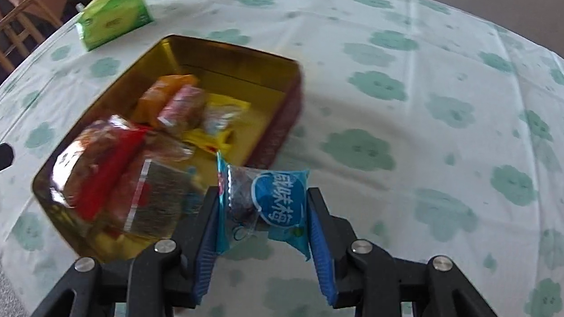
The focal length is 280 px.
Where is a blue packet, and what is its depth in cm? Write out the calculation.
Pixel: (258, 200)
Edge pixels: (219, 205), (306, 206)
Size in pixels = √((306 − 219)² + (206 − 205)²) = 87 px
Actual size ≈ 3.5 cm
Distance = focal length × actual size ÷ size in pixels = 280 × 3.5 ÷ 87 = 11.3 cm
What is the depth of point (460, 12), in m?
0.388
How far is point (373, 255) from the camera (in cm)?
7.0
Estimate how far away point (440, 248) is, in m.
0.170
